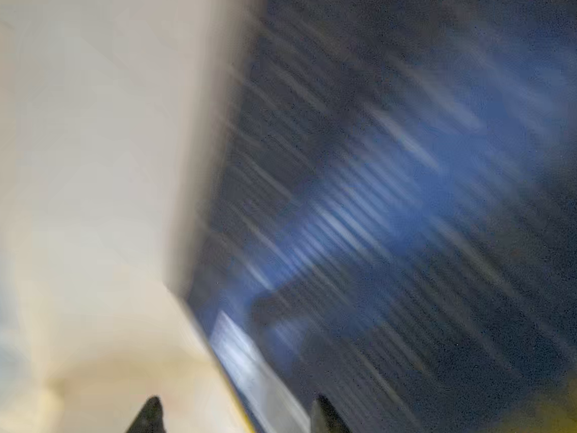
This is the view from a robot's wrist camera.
Is point 146,409 in front of point 303,411, as seen from the camera? True or false? -> true
Is point 157,401 in front of point 300,405, as seen from the camera? True or false? -> true
From where this photo was taken, how far away is point 304,394? Answer in inches. Number only. -> 5.5
Straight-line distance, point 303,411 to point 304,394? Answer in inches. Number only. -> 0.3
What is the direct line distance between point 300,405 and point 146,409? Answer in inches. Number only. -> 2.9
